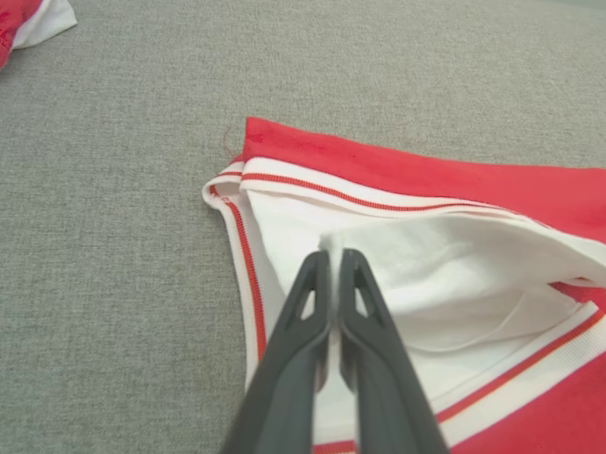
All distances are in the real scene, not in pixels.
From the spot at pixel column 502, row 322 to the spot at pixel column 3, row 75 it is 27.2cm.
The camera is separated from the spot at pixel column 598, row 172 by 23.5cm.
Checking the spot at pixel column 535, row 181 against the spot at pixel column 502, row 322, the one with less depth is the spot at pixel column 502, row 322.
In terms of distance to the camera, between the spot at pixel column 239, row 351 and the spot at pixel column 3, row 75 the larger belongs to the spot at pixel column 3, row 75.
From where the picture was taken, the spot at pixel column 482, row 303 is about 15.4cm away.
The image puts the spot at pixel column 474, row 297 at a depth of 15.1cm.
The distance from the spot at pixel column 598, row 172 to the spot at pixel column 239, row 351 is 22.0cm.
